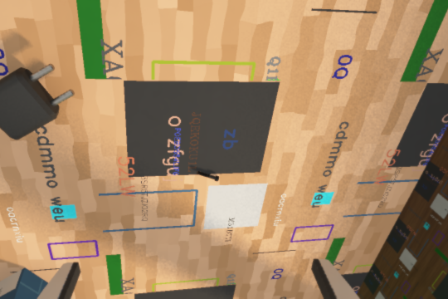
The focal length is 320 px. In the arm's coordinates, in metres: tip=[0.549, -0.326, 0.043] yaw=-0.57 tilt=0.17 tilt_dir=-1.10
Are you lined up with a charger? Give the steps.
Charger: at (21, 102)
Going straight down, the gripper lands at: (167, 118)
Error right in the picture ≈ -0.089 m
Error up in the picture ≈ 0.028 m
Picture right, in the arm's axes = (cos(yaw), sin(yaw)) = (cos(-0.57), sin(-0.57)) = (0.842, -0.540)
Picture up, in the arm's axes = (-sin(yaw), cos(yaw)) = (0.540, 0.842)
Move = error right × picture right + error up × picture up = -0.089 × (0.842, -0.540) + 0.028 × (0.540, 0.842) = (-0.060, 0.072) m
Goal = tip + move = (0.549, -0.326) + (-0.060, 0.072) = (0.489, -0.254) m
Length of the move = √((-0.060)² + 0.072²) = 0.094 m
Lined up (within 0.02 m)? 0.094 ≥ 0.02, so no
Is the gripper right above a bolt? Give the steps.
Bolt: at (208, 176)
Going straight down, the gripper lands at: (167, 118)
Error right in the picture ≈ 0.030 m
Error up in the picture ≈ -0.054 m
Picture right, in the arm's axes = (cos(yaw), sin(yaw)) = (cos(-0.57), sin(-0.57)) = (0.842, -0.540)
Picture up, in the arm's axes = (-sin(yaw), cos(yaw)) = (0.540, 0.842)
Move = error right × picture right + error up × picture up = 0.030 × (0.842, -0.540) + (-0.054) × (0.540, 0.842) = (-0.004, -0.062) m
Goal = tip + move = (0.549, -0.326) + (-0.004, -0.062) = (0.545, -0.388) m
Length of the move = √((-0.004)² + (-0.062)²) = 0.062 m
Lined up (within 0.02 m)? 0.062 ≥ 0.02, so no
